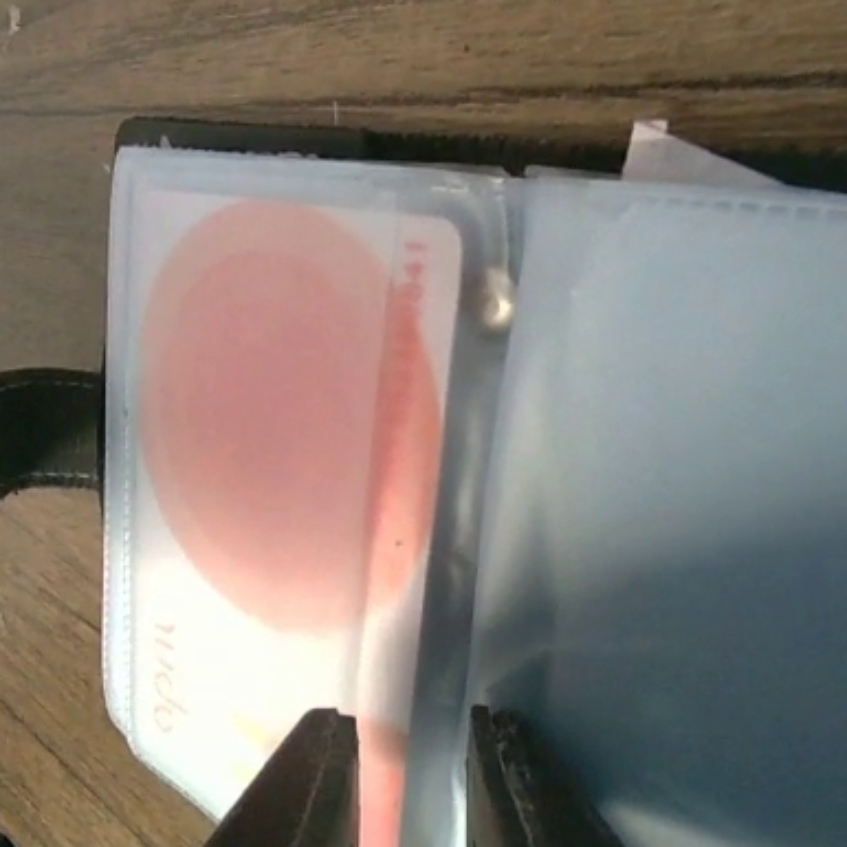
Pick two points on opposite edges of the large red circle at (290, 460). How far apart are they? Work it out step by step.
True size ≈ 5.1 cm
Opposite edges: (290, 205), (290, 628)
Size in the image = 628 − 205 = 423 px
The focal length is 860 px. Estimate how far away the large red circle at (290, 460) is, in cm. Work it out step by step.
Depth = focal length × true size ÷ size in the image = 860 × 5.1 ÷ 423 = 10.4 cm
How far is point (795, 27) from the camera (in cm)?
6.9
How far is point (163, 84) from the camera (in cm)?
12.9
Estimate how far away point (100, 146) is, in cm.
14.4
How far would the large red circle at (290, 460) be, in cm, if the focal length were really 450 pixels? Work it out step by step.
Depth = focal length × true size ÷ size in the image = 450 × 5.1 ÷ 423 = 5.4 cm
